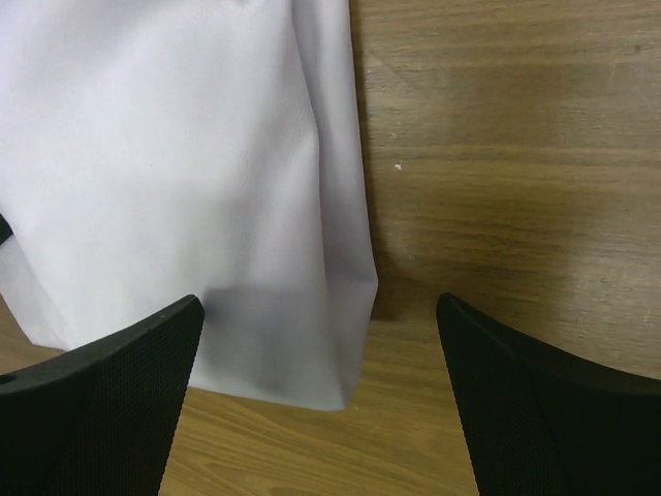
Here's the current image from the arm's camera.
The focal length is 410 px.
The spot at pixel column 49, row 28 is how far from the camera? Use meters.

around 0.149 meters

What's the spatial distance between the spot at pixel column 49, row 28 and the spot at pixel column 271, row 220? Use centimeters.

around 11.2 centimeters

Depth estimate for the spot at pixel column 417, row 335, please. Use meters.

around 0.163 meters

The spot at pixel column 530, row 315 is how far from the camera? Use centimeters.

around 14.3 centimeters

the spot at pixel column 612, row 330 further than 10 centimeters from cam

yep

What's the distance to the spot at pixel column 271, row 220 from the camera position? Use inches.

around 5.3 inches

